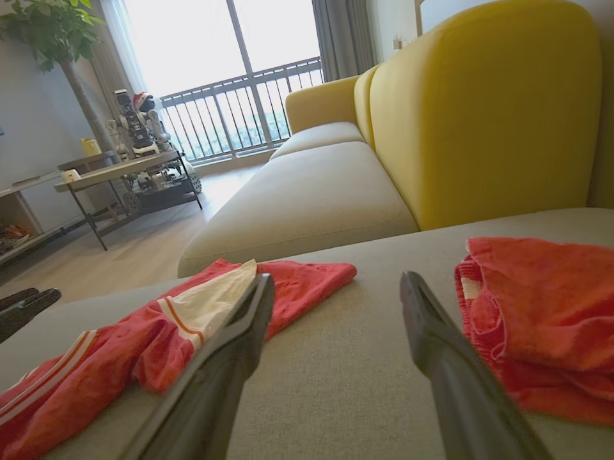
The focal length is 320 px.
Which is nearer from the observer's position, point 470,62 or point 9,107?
point 470,62

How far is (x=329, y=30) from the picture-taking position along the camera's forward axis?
11.161 feet

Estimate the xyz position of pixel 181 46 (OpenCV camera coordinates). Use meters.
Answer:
(-1.426, -2.087, 3.862)

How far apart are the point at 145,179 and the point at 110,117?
1183 mm

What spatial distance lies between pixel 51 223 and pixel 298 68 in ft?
9.35

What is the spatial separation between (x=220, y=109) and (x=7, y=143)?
2.09 metres

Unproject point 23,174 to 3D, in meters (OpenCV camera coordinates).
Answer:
(-2.292, -0.445, 2.708)

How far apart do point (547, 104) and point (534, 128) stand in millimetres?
41

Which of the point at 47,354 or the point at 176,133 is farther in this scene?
the point at 176,133

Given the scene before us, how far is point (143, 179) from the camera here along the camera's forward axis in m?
3.16

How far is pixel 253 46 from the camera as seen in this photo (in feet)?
12.39

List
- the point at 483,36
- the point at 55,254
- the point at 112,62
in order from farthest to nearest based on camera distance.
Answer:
the point at 112,62 > the point at 55,254 > the point at 483,36

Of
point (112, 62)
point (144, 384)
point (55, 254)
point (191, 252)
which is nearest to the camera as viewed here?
point (144, 384)

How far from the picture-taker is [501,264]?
249 millimetres

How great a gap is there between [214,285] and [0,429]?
228 millimetres

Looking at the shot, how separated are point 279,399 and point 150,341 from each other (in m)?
0.14

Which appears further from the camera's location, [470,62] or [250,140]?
[250,140]

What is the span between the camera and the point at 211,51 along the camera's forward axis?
12.625 feet

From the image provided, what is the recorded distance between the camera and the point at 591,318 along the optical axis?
193 millimetres

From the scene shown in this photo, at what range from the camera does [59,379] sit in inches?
11.99

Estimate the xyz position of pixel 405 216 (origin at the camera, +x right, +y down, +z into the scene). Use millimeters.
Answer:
(219, -31, 697)

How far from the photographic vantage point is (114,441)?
256mm

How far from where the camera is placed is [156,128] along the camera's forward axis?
2979 mm
